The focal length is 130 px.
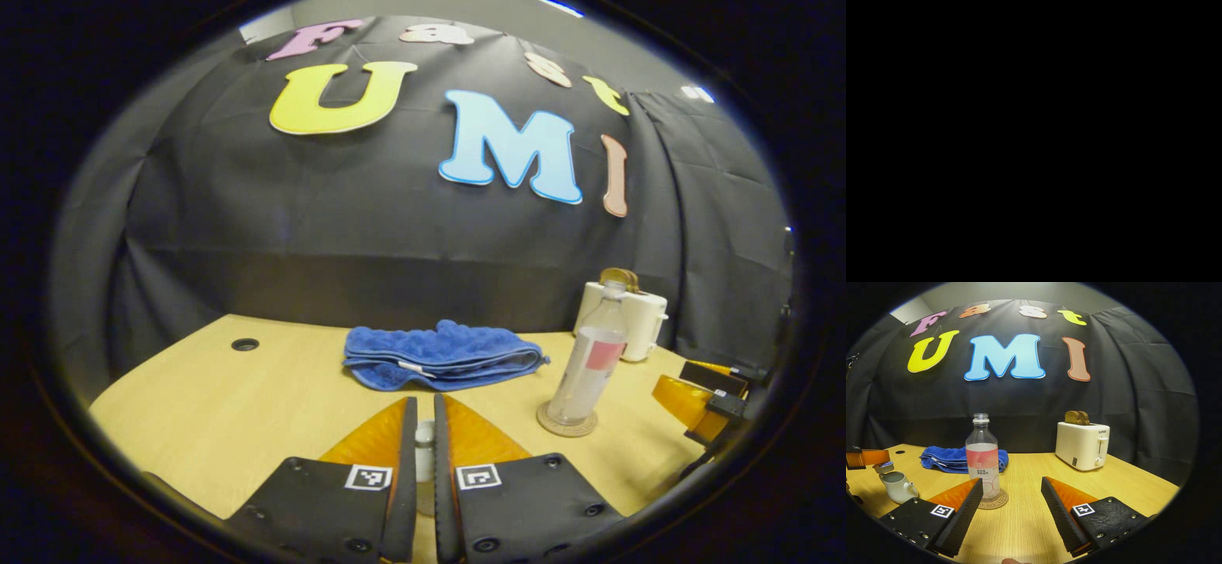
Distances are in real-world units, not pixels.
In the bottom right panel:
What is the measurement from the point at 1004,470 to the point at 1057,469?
16.7cm

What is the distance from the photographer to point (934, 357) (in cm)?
38.7

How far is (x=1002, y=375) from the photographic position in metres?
0.46

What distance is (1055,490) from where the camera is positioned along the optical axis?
0.11 metres

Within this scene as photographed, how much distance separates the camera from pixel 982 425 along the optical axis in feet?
0.63

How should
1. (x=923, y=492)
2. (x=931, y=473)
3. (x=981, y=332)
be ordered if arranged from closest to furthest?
(x=923, y=492), (x=931, y=473), (x=981, y=332)

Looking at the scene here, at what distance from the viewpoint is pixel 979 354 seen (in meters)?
0.43

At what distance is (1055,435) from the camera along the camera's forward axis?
53.3 cm

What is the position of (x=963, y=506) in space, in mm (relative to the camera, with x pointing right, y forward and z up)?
(-52, 66, -76)

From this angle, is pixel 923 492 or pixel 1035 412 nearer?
pixel 923 492

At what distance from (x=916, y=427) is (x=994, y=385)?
0.48 m

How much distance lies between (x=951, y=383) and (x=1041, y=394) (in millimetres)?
388

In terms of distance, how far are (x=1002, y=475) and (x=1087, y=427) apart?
283 mm

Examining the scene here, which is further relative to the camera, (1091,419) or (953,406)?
(1091,419)

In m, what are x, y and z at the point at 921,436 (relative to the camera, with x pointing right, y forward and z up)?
(-0.548, 0.431, -0.074)

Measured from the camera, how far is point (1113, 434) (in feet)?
1.90

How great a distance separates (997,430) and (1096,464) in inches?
15.27

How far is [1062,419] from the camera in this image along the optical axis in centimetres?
53.2

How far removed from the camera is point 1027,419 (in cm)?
50.3

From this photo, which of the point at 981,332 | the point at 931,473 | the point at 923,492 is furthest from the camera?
the point at 981,332

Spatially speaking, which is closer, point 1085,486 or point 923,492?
point 923,492

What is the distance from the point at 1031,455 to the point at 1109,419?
45.0 centimetres

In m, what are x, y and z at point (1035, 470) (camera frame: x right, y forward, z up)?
(0.010, 0.368, -0.166)
